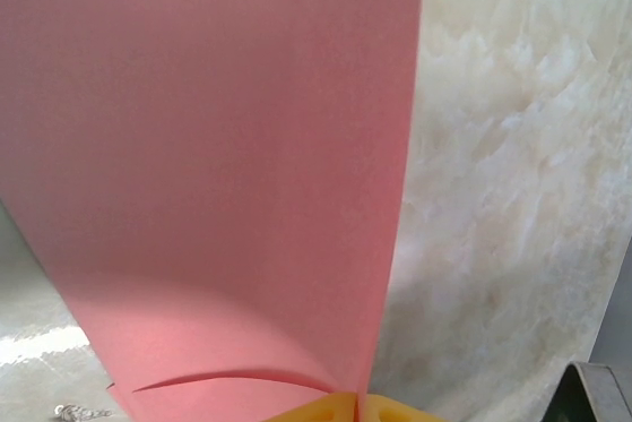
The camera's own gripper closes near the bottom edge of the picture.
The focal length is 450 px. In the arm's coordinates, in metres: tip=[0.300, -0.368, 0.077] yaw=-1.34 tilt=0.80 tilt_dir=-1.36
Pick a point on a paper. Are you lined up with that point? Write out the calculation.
Paper: at (227, 181)
Spot straight below the gripper: (216, 304)
Offset right in the picture ≈ 0.008 m
Offset up in the picture ≈ 0.035 m
Picture right, in the arm's axes = (cos(yaw), sin(yaw)) = (cos(-1.34), sin(-1.34)) = (0.229, -0.973)
Picture up, in the arm's axes = (-sin(yaw), cos(yaw)) = (0.973, 0.229)
Move = offset right × picture right + offset up × picture up = 0.008 × (0.229, -0.973) + 0.035 × (0.973, 0.229) = (0.036, 0.000) m
Goal = tip + move = (0.300, -0.368) + (0.036, 0.000) = (0.336, -0.368) m
Length of the move = √(0.036² + 0.000²) = 0.036 m
Lined up (within 0.02 m)? 0.036 ≥ 0.02, so no
